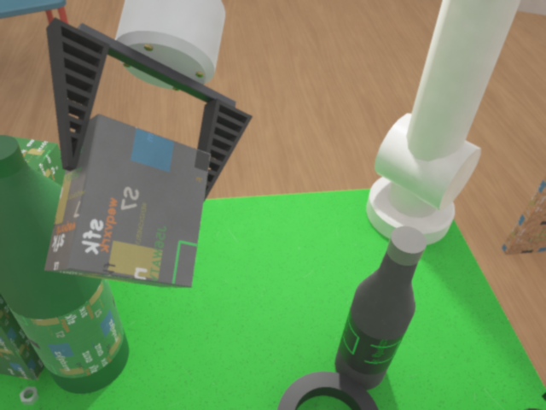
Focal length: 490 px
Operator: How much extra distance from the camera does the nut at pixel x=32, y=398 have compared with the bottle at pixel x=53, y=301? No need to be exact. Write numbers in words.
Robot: one hundred ten millimetres
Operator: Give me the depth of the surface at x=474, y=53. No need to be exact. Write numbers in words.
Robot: five hundred ten millimetres
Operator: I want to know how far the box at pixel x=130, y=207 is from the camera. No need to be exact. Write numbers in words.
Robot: two hundred forty-eight millimetres
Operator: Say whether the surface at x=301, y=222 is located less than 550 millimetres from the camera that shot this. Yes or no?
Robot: no
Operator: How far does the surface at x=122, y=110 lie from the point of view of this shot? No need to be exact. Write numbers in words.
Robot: two thousand one hundred eighty-two millimetres
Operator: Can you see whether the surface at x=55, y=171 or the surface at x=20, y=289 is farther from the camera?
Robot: the surface at x=55, y=171
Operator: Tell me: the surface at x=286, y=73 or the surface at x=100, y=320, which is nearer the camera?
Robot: the surface at x=100, y=320
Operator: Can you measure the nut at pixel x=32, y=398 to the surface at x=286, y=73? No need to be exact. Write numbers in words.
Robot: two thousand one hundred sixty-one millimetres
